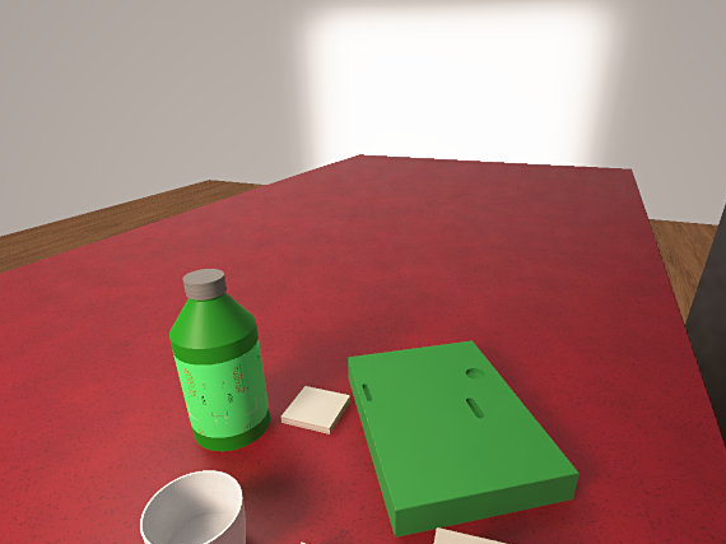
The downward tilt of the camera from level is 22°.
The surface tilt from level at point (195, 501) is 84°.
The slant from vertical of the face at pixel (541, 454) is 90°.
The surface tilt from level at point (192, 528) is 1°.
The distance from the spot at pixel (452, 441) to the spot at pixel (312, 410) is 5 inches.
